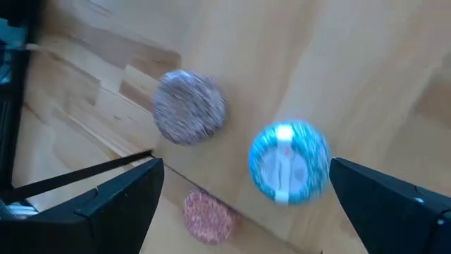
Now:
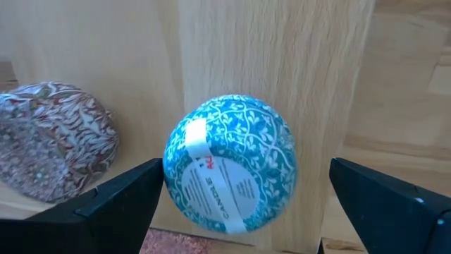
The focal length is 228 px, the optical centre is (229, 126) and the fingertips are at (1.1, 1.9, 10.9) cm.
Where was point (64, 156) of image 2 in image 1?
[204, 119]
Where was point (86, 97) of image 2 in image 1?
[222, 91]
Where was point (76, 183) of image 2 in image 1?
[200, 136]
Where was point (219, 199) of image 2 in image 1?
[280, 175]
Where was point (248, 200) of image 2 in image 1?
[298, 182]
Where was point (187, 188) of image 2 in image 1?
[265, 162]
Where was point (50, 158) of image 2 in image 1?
[195, 117]
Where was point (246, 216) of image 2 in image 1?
[292, 192]
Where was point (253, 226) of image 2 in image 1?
[293, 200]
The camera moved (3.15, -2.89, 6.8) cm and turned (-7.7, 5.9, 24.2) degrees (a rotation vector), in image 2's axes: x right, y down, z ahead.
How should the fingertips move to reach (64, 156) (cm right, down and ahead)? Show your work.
Same point in image 1: (204, 119)
Lens distortion: small
Corrected for the turn = (204, 119) rotated by (7.7, -5.9, -24.2) degrees = (173, 105)
Shift in x = 173 − 64 = 109 px
Pixels from centre = 173 − 229 = -56 px
Depth = (focal length × move right − pixels from centre × move ahead) ÷ shift = (228 × 3.15 − (-56) × 6.8) ÷ 109 = (718.2 − (-380.8)) ÷ 109 = 1099 ÷ 109 = 10.1 cm
Right of the camera = (x − centre x) × depth ÷ focal length = (64 − 229) × 10.1 ÷ 228 = -7.3 cm
Down from the camera = (y − centre y) × depth ÷ focal length = (156 − 126) × 10.1 ÷ 228 = 1.3 cm
Offset = (right, down, depth) − fingertips = (-7.3, 1.3, 10.1) − (1.1, 1.9, 10.9) = (-8.4, -0.6, -0.8) cm
Would the fingertips close on that exact spot? no
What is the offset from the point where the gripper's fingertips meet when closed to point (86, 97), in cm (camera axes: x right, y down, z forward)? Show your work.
Same point in image 1: (222, 91)
Lens distortion: small
Corrected for the turn = (222, 91) rotated by (7.7, -5.9, -24.2) degrees = (178, 70)
Shift in x = 178 − 86 = 92 px
Pixels from centre = 178 − 229 = -51 px
Depth = (focal length × move right − pixels from centre × move ahead) ÷ shift = (228 × 3.15 − (-51) × 6.8) ÷ 92 = (718.2 − (-346.8)) ÷ 92 = 1065 ÷ 92 = 11.6 cm
Right of the camera = (x − centre x) × depth ÷ focal length = (86 − 229) × 11.6 ÷ 228 = -7.3 cm
Down from the camera = (y − centre y) × depth ÷ focal length = (97 − 126) × 11.6 ÷ 228 = -1.5 cm
Offset = (right, down, depth) − fingertips = (-7.3, -1.5, 11.6) − (1.1, 1.9, 10.9) = (-8.4, -3.4, 0.7) cm
Would the fingertips close on that exact spot? no
